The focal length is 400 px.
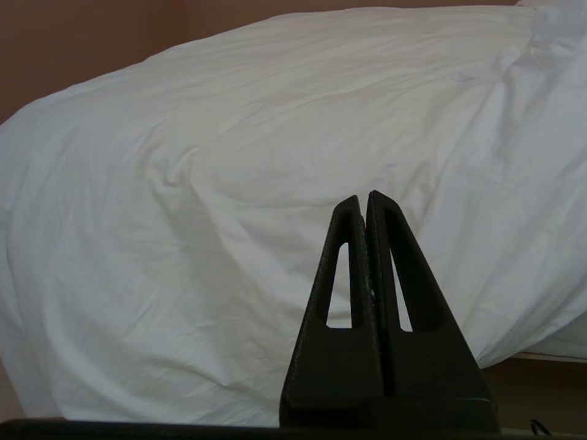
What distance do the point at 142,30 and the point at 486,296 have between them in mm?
2481

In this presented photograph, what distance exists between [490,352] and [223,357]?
0.953 feet

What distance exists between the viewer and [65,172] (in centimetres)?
54.5

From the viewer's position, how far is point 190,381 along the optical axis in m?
0.473

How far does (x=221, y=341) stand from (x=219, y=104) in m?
0.352

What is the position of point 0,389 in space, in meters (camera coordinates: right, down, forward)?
(-0.669, 0.390, 0.956)

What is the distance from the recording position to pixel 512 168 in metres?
0.405

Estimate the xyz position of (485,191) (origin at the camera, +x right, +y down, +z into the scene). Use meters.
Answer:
(0.208, -0.031, 0.408)

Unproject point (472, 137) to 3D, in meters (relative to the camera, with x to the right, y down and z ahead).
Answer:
(0.215, -0.099, 0.454)

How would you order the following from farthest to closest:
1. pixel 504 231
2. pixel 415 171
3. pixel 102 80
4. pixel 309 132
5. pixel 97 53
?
1. pixel 97 53
2. pixel 102 80
3. pixel 309 132
4. pixel 415 171
5. pixel 504 231

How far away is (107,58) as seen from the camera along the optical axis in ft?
6.710

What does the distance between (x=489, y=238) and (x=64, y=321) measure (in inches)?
19.96

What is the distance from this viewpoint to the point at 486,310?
1.223ft

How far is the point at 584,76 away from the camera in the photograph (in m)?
0.429

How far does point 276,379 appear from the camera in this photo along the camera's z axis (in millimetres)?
433

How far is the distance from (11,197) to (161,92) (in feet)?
0.870

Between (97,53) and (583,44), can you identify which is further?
(97,53)

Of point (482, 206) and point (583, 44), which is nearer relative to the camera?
point (482, 206)

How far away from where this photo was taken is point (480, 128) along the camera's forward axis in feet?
1.506

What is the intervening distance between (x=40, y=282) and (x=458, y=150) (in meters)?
0.544

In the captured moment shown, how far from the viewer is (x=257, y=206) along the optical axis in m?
0.473

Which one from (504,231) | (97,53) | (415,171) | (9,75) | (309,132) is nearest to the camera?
(504,231)

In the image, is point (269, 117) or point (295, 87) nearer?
point (269, 117)
